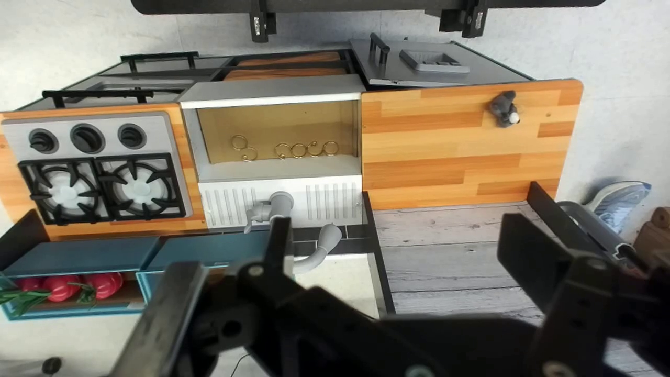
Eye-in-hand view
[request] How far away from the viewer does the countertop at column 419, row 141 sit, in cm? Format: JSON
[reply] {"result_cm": 77.2}
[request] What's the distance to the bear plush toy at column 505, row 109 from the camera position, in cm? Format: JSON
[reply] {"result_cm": 72.2}
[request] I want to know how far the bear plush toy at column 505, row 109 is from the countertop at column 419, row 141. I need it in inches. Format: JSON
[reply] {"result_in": 6.6}
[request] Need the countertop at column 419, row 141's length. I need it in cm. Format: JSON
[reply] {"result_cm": 42.7}
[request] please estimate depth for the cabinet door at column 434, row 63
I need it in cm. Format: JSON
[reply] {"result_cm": 86.1}
